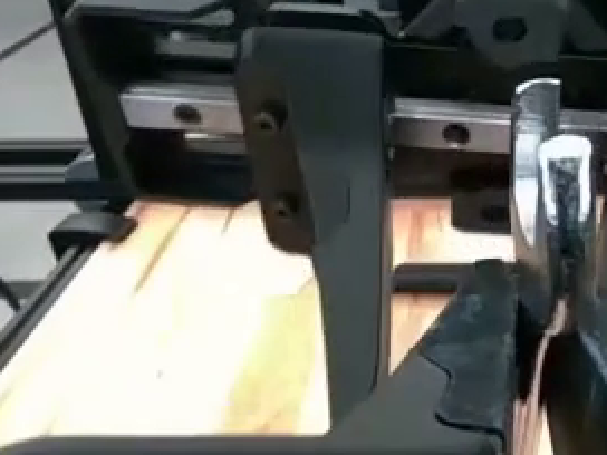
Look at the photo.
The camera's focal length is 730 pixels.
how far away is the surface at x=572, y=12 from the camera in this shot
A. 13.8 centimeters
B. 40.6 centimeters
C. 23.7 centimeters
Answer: A.
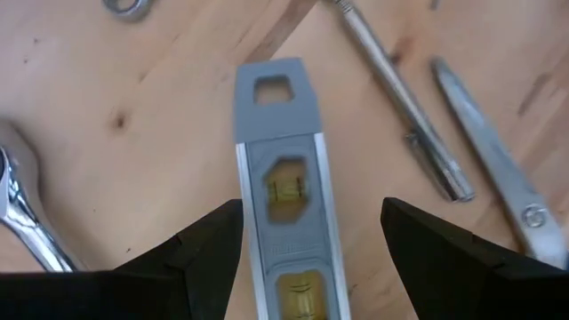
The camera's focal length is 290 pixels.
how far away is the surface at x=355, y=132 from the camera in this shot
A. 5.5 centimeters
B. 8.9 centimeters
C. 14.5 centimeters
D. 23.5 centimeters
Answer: C.
